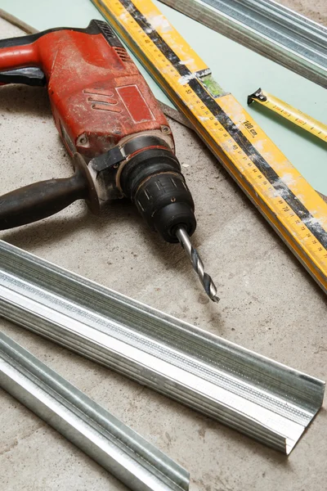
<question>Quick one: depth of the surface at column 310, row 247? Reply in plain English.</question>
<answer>Its depth is about 101.3 centimetres.</answer>
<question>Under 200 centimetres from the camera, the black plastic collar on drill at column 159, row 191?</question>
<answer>yes</answer>
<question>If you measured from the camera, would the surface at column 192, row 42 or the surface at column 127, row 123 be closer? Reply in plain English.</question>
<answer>That's the surface at column 127, row 123.</answer>
